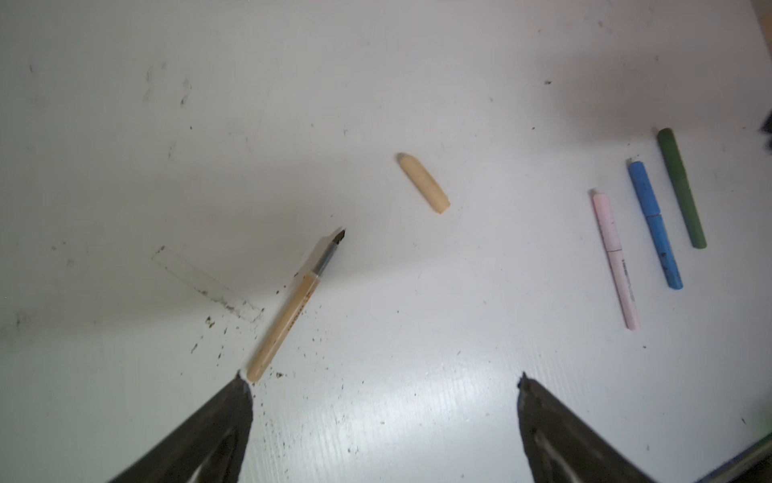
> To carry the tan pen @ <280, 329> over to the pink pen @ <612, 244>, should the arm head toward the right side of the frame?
yes
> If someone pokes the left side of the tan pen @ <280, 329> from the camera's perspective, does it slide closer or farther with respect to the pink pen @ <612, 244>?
closer
